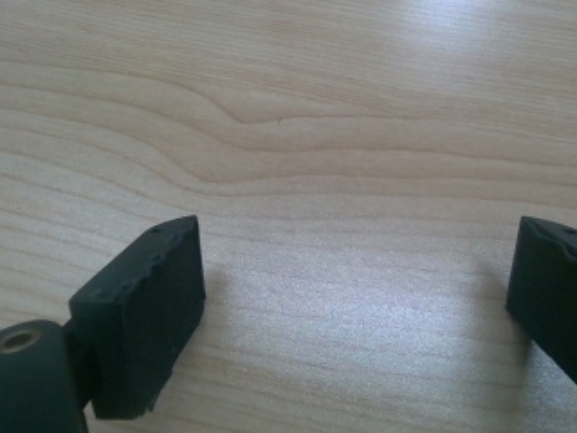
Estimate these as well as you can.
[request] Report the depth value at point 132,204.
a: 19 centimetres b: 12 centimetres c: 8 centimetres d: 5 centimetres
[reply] b: 12 centimetres
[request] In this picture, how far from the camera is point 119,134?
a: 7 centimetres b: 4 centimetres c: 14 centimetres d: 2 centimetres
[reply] c: 14 centimetres
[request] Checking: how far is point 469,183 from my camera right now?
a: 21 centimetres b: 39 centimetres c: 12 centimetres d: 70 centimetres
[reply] c: 12 centimetres
